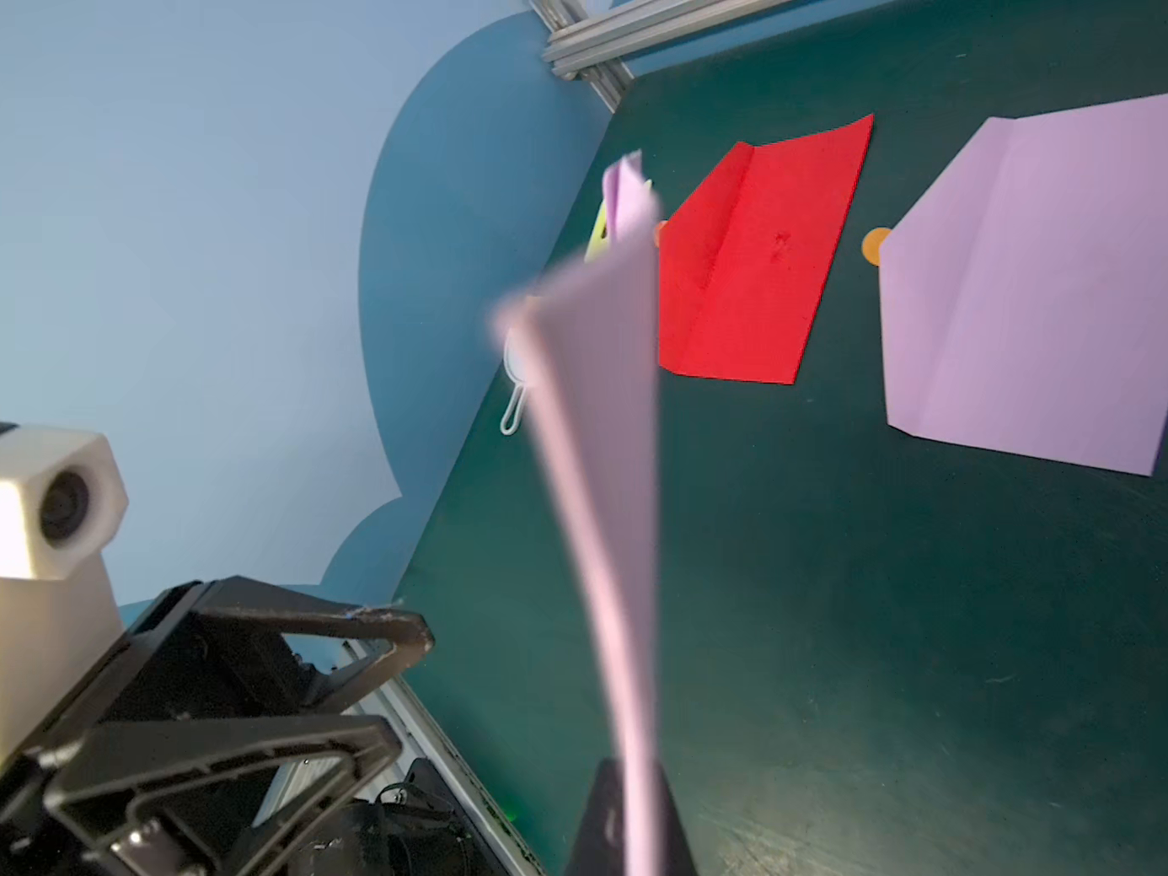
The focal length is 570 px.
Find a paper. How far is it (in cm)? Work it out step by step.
Location: (1049, 250)
Edges: (994, 448), (1083, 108)
Span in pixels = sqrt((1083 - 994)^2 + (448 - 108)^2) = 351 px
Physical span ≈ 21.7 cm
Depth = focal length * physical span / span in pixels = 570 * 21.7 / 351 = 35.2 cm
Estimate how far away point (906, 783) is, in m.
0.304
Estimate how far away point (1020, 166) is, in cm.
37.2
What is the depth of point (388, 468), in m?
0.664
